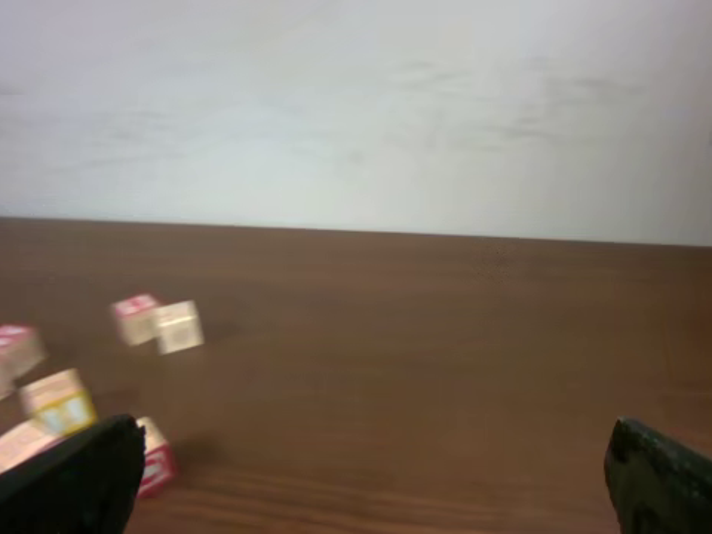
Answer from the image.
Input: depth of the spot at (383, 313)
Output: about 46.3 centimeters
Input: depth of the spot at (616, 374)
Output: about 37.9 centimeters
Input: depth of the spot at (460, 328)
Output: about 44.1 centimeters
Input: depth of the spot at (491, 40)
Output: about 52.3 centimeters
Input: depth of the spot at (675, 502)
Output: about 7.3 centimeters
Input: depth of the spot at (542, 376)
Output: about 37.9 centimeters
